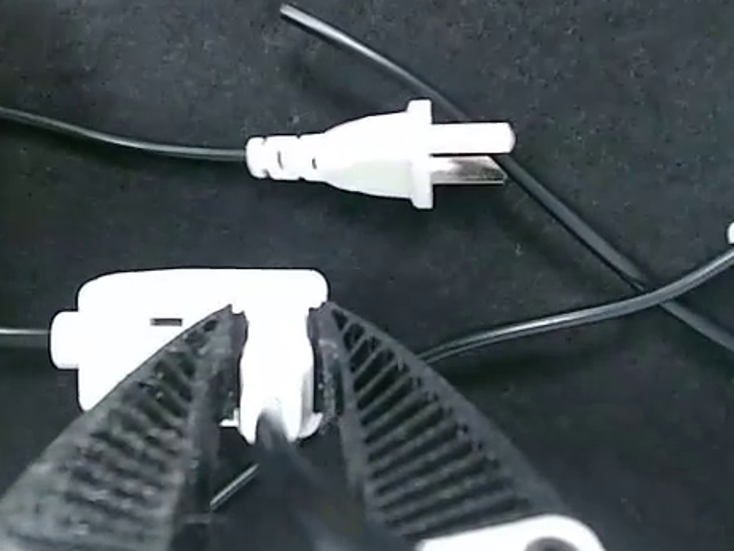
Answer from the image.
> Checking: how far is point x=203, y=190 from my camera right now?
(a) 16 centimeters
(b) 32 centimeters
a
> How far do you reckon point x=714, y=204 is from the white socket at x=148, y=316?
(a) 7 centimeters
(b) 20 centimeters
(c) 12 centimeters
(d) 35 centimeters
c
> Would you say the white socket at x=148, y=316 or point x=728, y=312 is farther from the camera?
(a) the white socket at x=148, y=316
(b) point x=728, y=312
b
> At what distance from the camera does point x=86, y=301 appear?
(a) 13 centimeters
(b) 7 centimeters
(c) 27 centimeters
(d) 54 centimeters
a
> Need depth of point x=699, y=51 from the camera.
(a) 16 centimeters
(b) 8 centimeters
a
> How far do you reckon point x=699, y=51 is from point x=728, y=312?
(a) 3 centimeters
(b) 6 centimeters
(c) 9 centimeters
b
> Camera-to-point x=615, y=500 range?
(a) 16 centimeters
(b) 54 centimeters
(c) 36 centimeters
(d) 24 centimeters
a
